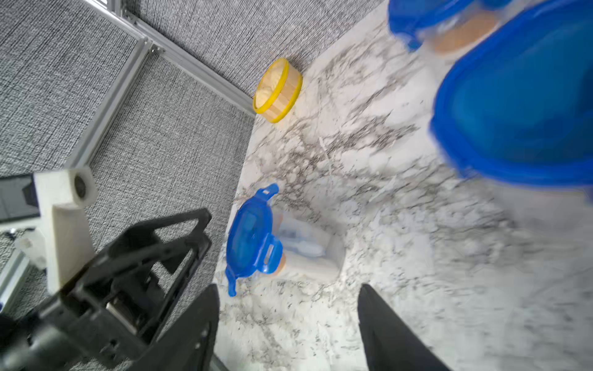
* **the blue lid seen at 254,249 left-right relation to gripper:** Left
